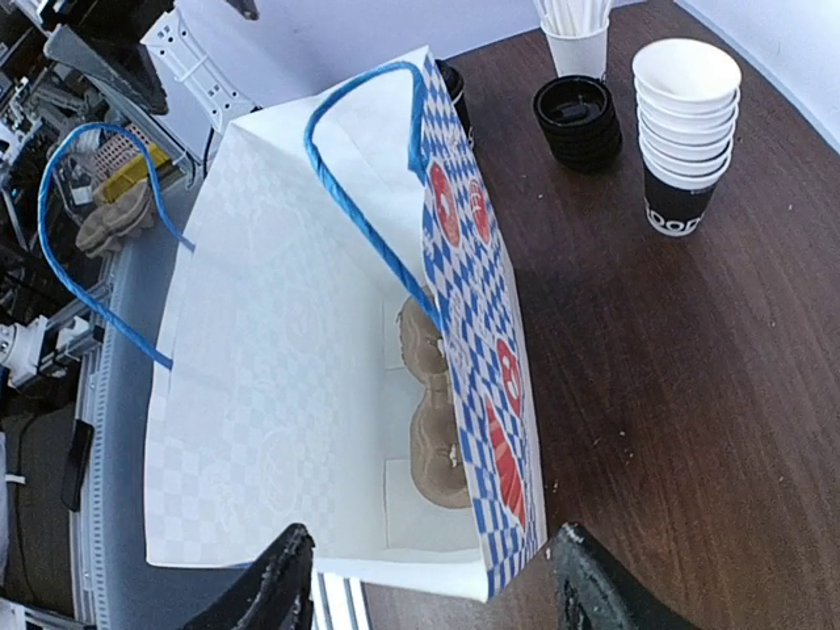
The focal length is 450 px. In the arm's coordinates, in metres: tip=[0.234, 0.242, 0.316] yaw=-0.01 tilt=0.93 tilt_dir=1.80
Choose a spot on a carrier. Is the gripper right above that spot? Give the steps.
Carrier: pixel (433, 420)
Going straight down, the gripper lands at: (488, 539)
Gap right in the image ≈ -0.085 m
Gap up in the image ≈ 0.100 m
Image right, in the arm's axes = (cos(yaw), sin(yaw)) = (cos(-0.01), sin(-0.01)) = (1.000, -0.010)
Image up, in the arm's axes = (-sin(yaw), cos(yaw)) = (0.010, 1.000)
Move = gap right × image right + gap up × image up = -0.085 × (1.000, -0.010) + 0.100 × (0.010, 1.000) = (-0.084, 0.101) m
Goal = tip + move = (0.234, 0.242) + (-0.084, 0.101) = (0.150, 0.343) m
Distance to move = √((-0.084)² + 0.101²) = 0.131 m
Lined up (within 0.02 m)? 0.131 ≥ 0.02, so no
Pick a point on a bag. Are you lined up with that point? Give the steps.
Bag: pixel (289, 355)
Going straight down, the gripper lands at: (488, 539)
Gap right in the image ≈ -0.148 m
Gap up in the image ≈ 0.120 m
Image right, in the arm's axes = (cos(yaw), sin(yaw)) = (cos(-0.01), sin(-0.01)) = (1.000, -0.010)
Image up, in the arm's axes = (-sin(yaw), cos(yaw)) = (0.010, 1.000)
Move = gap right × image right + gap up × image up = -0.148 × (1.000, -0.010) + 0.120 × (0.010, 1.000) = (-0.147, 0.121) m
Goal = tip + move = (0.234, 0.242) + (-0.147, 0.121) = (0.087, 0.363) m
Distance to move = √((-0.147)² + 0.121²) = 0.190 m
Lined up (within 0.02 m)? 0.190 ≥ 0.02, so no
